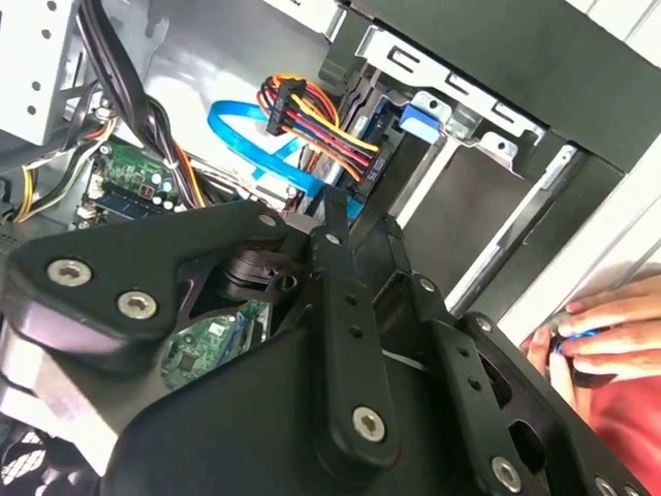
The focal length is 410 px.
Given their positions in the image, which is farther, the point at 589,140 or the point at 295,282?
the point at 589,140

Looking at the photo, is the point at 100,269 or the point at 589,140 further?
the point at 589,140

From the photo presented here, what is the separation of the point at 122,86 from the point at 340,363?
0.187 meters

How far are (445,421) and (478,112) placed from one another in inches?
4.92

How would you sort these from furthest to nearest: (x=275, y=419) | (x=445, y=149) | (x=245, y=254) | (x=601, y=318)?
(x=601, y=318), (x=445, y=149), (x=245, y=254), (x=275, y=419)

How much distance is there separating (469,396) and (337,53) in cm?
12.4

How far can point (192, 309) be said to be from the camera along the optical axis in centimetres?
10.1

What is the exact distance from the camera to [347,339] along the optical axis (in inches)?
3.08

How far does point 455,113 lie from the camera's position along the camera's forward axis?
0.173 m

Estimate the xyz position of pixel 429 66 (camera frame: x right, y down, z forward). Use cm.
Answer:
(3.7, -6.7, 15.2)

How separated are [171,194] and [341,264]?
0.849 ft

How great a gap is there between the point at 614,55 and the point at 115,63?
0.207 meters

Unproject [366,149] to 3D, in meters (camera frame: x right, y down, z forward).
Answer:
(0.016, -0.042, 0.176)

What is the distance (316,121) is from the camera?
177mm

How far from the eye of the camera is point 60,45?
0.151 m

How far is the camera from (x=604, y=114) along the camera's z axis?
157 millimetres

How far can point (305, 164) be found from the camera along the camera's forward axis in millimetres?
279

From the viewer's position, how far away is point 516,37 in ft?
0.475

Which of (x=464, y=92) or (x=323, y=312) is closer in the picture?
(x=323, y=312)

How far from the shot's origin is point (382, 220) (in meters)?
0.159

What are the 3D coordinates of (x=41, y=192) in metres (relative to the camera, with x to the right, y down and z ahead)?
(-0.234, -0.044, 0.331)

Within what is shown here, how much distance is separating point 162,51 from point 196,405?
30.8 centimetres

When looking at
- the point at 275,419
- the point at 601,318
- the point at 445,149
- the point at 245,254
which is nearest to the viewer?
the point at 275,419
